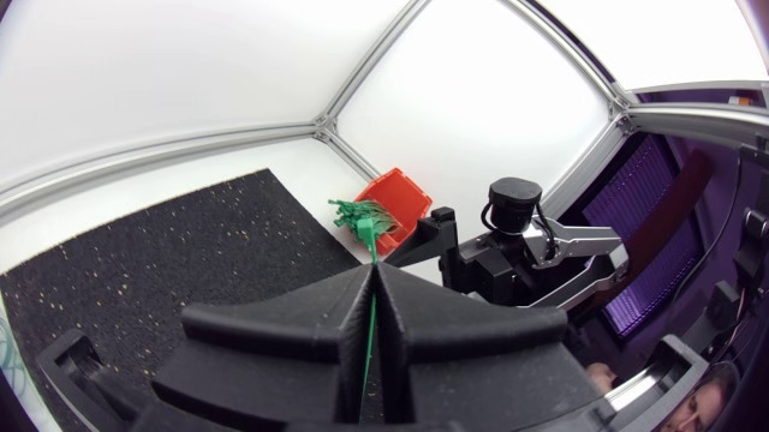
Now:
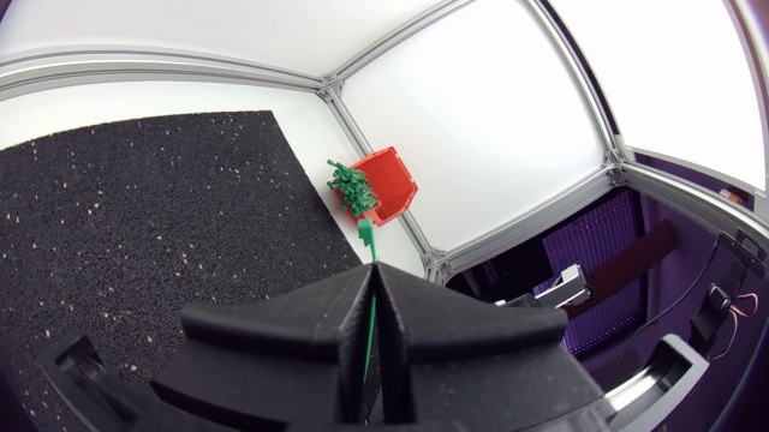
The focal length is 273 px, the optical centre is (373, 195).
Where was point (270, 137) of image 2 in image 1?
[272, 193]
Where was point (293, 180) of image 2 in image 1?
[302, 227]
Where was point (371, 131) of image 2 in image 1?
[376, 157]
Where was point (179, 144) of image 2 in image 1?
[186, 221]
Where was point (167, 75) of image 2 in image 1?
[163, 162]
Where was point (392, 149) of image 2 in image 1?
[396, 170]
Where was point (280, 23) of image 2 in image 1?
[251, 86]
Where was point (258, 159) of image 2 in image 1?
[263, 216]
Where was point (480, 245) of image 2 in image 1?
hidden
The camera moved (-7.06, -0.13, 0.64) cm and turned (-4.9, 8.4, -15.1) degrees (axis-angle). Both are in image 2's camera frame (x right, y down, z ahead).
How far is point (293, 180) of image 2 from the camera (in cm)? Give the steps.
In image 1: (302, 227)
Lens distortion: small
With the camera's turn undone = (302, 227) rotated by (4.9, -8.4, 15.1) degrees = (255, 179)
Disparity in x = 255 - 293 = -38 px
Pixels from centre = 255 - 373 = -118 px
Depth = (focal length * move right - pixels from centre * move ahead) / disparity = (273 * (-7.06) - (-118) * 0.64) / (-38) = (-1927.38 - (-75.52)) / (-38) = -1851.86 / (-38) = 48.7 cm
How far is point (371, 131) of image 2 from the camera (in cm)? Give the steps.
In image 1: (376, 157)
Lens distortion: small
With the camera's turn undone = (376, 157) rotated by (4.9, -8.4, 15.1) degrees = (349, 130)
Disparity in x = 349 - 371 = -22 px
Pixels from centre = 349 - 373 = -24 px
Depth = (focal length * move right - pixels from centre * move ahead) / disparity = (273 * (-7.06) - (-24) * 0.64) / (-22) = (-1927.38 - (-15.36)) / (-22) = -1912.02 / (-22) = 86.9 cm
